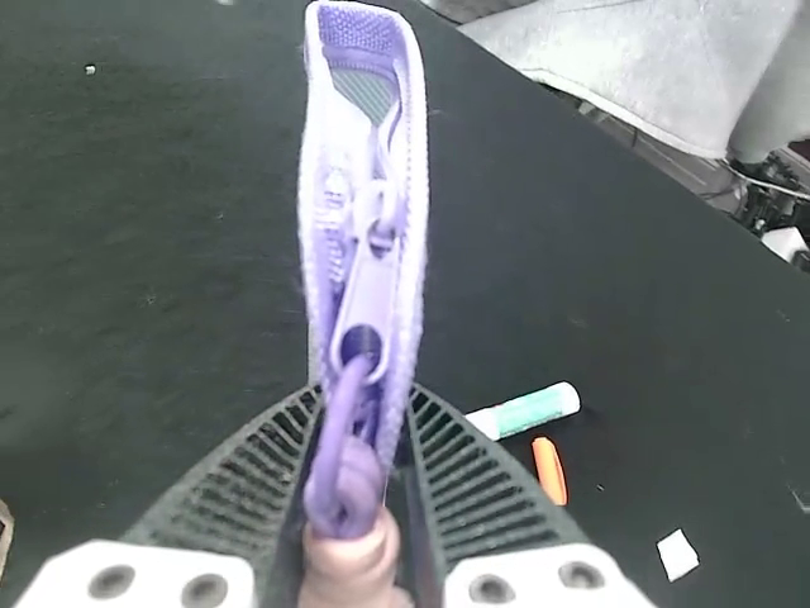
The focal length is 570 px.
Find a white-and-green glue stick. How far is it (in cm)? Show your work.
Pixel: (508, 418)
Endpoints: (519, 397), (529, 427)
Size in the image = sqrt((529 - 519)^2 + (427 - 397)^2) = 32 px
Physical size: about 1.9 cm
Distance from the camera = focal length * physical size / size in the image = 570 * 1.9 / 32 = 33.8 cm
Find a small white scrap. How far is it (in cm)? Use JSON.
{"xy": [679, 556], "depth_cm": 35.2}
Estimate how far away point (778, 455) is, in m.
0.39
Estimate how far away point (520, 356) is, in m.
0.39
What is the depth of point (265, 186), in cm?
41.3
